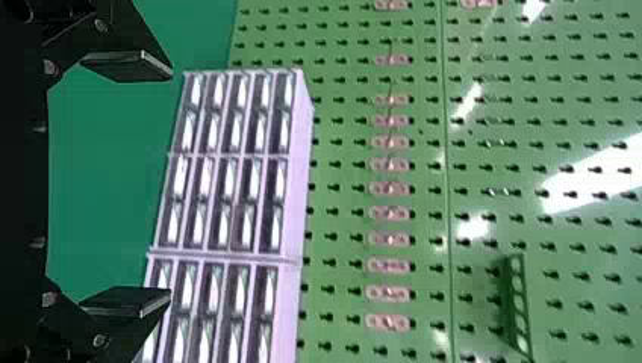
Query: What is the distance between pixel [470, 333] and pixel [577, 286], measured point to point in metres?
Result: 0.21
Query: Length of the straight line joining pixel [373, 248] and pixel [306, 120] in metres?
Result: 0.28
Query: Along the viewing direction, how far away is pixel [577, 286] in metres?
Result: 0.57
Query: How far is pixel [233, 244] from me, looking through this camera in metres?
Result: 0.51
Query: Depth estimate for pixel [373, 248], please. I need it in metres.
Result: 0.63
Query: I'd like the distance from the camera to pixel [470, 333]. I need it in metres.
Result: 0.57
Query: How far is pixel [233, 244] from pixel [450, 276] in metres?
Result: 0.39
